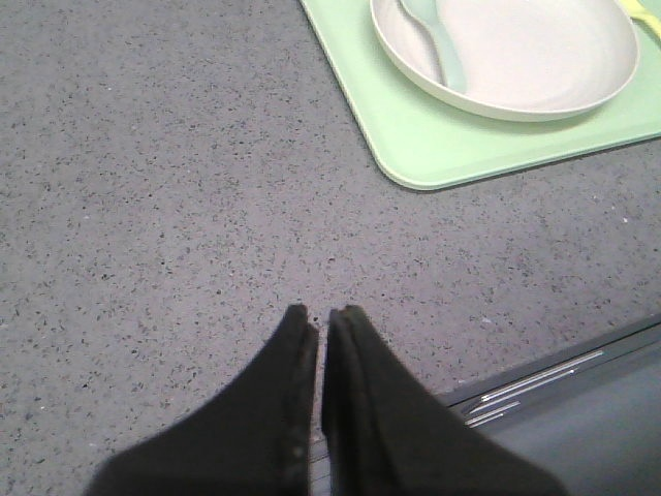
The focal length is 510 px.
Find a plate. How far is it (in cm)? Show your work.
Pixel: (540, 59)
Edges: (391, 60), (638, 60)
Span in pixels = 638 - 391 = 247 px
Real span ≈ 19.8 cm
Distance = focal length × real span / span in pixels = 510 × 19.8 / 247 = 40.9 cm
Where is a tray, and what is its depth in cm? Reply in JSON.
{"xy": [430, 145], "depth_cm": 37.7}
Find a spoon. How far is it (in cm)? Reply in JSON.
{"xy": [439, 33], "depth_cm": 43.2}
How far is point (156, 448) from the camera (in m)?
0.06
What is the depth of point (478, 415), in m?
0.28
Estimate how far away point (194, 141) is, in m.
0.36
